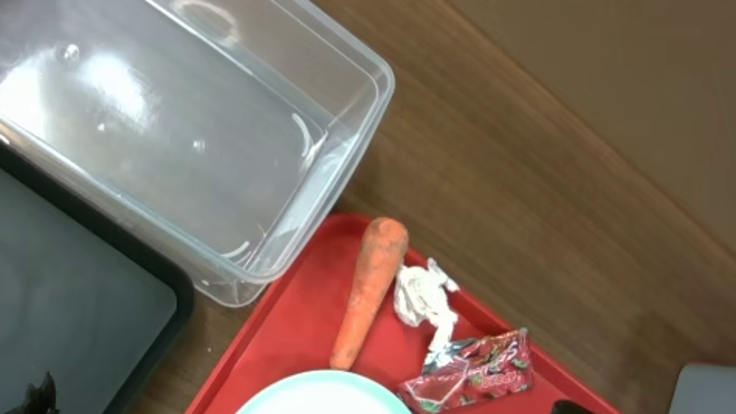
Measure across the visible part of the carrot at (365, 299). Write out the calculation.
True size ~ 12.2 cm
Opposite edges: (342, 369), (392, 221)
Apparent size = sqrt((392 - 342)**2 + (369 - 221)**2) = 156 px
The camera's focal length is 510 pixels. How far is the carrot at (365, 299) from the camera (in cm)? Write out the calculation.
Distance = focal length * true size / apparent size = 510 * 12.2 / 156 = 39.9 cm
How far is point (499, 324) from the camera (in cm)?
44.2
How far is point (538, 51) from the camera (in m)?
0.508
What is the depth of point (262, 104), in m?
0.427
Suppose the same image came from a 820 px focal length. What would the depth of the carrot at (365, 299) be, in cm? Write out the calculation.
Distance = focal length * true size / apparent size = 820 * 12.2 / 156 = 64.1 cm
